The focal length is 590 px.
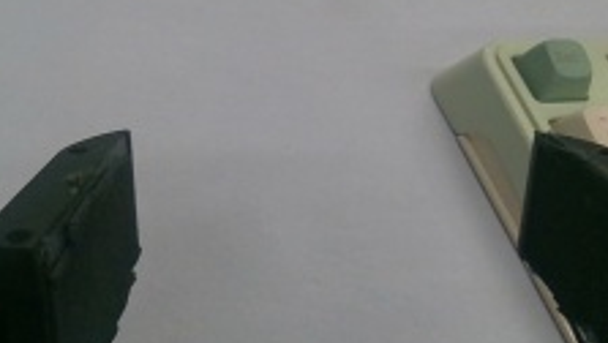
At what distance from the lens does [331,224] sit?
0.179 meters

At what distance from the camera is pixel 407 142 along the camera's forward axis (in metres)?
0.208

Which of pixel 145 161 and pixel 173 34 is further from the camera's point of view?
pixel 173 34

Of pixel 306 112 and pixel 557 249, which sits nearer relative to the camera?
pixel 557 249

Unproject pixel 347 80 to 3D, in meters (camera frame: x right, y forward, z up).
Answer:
(0.016, 0.224, 0.034)

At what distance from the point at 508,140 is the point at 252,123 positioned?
8.2cm

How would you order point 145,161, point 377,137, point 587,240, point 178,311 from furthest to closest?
point 377,137 → point 145,161 → point 178,311 → point 587,240

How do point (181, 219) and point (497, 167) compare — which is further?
point (497, 167)

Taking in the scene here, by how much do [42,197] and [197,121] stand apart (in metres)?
0.124

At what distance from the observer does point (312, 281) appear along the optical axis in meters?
0.165

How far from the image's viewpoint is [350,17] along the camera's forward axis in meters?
0.250

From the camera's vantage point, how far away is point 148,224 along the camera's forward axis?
0.549ft

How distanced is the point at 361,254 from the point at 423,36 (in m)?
0.117

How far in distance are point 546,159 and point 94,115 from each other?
0.468ft

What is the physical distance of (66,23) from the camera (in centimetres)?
21.6

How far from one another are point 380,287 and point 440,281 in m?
0.018

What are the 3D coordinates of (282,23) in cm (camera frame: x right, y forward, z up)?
(-0.9, 23.9, 6.0)

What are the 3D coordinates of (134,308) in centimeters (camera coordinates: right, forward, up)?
(-4.3, 15.0, -3.5)

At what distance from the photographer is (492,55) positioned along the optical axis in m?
0.199

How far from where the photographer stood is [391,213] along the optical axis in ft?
0.612

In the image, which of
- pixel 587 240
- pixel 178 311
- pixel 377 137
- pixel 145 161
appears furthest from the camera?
pixel 377 137

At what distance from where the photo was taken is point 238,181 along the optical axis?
0.602 ft
